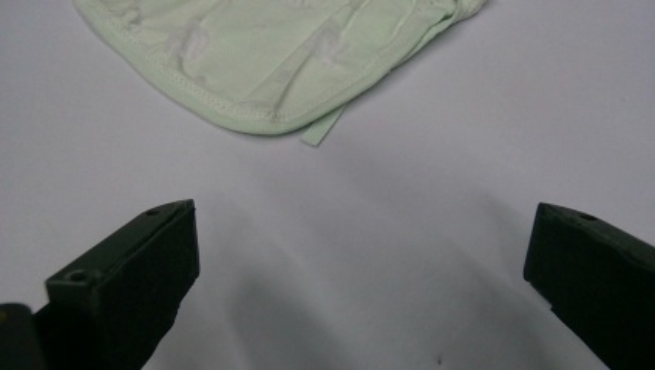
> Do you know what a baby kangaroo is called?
A joey
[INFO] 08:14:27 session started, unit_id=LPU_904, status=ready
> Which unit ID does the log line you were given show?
The unit ID in the log line is LPU_904.
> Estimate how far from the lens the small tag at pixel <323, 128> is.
135 millimeters
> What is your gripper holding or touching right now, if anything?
Nothing
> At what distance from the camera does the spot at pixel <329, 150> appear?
132 millimeters
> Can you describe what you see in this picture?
A pale green piece of fabric with a stitched edge lies on a plain, light-coloured surface, beyond the two dark jaws of my open gripper.
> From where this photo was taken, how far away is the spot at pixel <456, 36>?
161 millimeters
